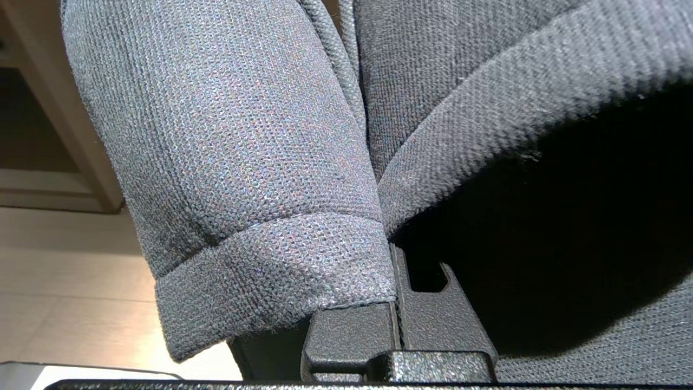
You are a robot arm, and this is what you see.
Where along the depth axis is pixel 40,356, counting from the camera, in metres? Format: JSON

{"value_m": 0.693}

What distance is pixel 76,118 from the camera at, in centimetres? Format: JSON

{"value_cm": 78.1}

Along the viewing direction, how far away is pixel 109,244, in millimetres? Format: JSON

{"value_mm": 889}

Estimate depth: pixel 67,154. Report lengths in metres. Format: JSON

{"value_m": 1.001}

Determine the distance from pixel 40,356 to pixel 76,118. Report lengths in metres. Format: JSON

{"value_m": 0.501}

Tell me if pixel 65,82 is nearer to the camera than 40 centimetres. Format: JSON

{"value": false}

